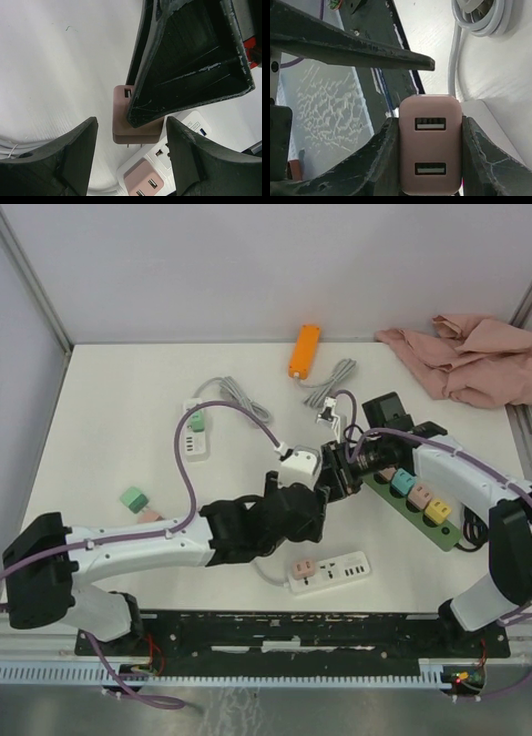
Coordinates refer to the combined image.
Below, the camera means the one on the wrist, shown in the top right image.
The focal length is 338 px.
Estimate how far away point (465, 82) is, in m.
0.326
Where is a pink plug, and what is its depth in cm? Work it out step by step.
Pixel: (431, 145)
Edges: (430, 95), (430, 195)
Span in pixels = 195 - 95 = 100 px
Real span ≈ 4.1 cm
Distance from the camera = focal length · real span / span in pixels = 338 · 4.1 / 100 = 13.9 cm
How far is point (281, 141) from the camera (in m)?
0.176
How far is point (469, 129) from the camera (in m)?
0.122
